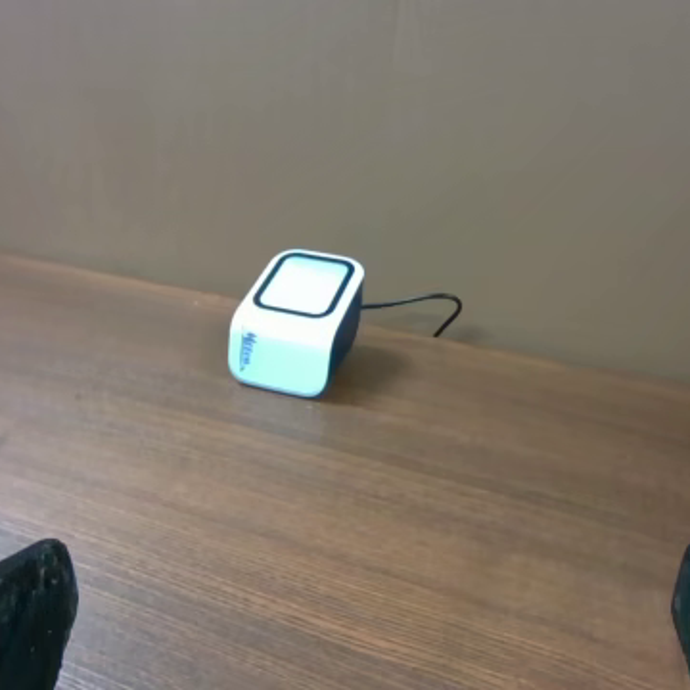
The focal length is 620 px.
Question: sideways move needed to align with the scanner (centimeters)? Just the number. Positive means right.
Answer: -6.7

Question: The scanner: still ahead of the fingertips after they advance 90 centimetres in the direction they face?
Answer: No

